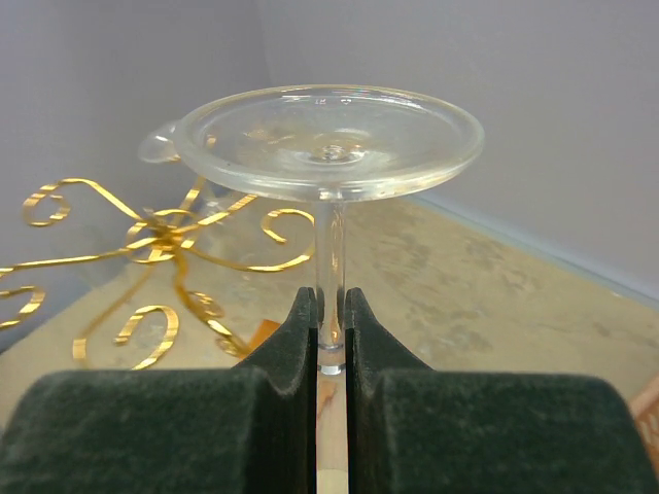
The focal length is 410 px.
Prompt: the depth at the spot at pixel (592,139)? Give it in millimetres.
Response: 500

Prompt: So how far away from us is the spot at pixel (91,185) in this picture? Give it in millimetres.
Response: 684

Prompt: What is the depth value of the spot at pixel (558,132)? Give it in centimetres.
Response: 52.5

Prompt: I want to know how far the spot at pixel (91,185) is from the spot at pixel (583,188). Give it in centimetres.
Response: 77.0

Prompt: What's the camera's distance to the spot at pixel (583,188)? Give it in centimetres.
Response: 54.9

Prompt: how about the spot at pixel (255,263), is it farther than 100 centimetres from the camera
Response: no

